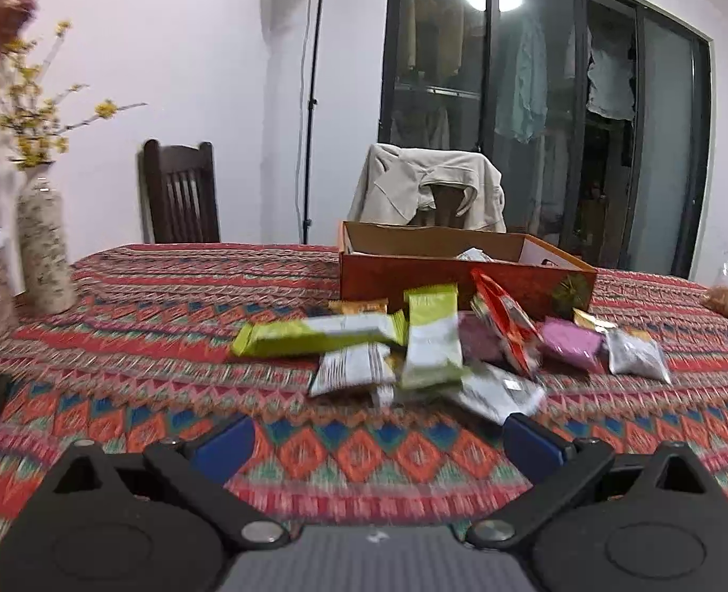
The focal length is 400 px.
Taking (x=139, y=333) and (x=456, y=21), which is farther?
(x=456, y=21)

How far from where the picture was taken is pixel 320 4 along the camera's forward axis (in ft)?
4.80

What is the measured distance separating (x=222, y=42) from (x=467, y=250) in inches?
46.47

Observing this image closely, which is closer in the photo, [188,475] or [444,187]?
[188,475]

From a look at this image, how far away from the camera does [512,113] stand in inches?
87.15

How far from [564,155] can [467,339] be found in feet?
7.48

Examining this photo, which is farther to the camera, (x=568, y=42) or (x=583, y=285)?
(x=568, y=42)

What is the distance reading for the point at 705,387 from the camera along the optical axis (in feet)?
0.98

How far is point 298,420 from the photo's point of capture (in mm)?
258

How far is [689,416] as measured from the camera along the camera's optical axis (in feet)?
0.84

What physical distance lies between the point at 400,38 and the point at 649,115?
164.9 centimetres

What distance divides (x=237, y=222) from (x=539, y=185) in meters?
1.89

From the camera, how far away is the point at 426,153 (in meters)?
1.33

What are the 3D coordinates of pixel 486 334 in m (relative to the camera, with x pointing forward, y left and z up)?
(0.333, -0.106, -0.033)

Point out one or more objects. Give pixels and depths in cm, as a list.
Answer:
- open orange box [462, 273]: 42.9 cm
- patterned worktop [170, 305]: 43.9 cm
- red pouch [504, 321]: 31.1 cm

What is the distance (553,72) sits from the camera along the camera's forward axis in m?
1.96

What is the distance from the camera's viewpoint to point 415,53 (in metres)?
1.88

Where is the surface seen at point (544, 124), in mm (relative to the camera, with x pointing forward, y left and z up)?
(2245, -1172, 1148)
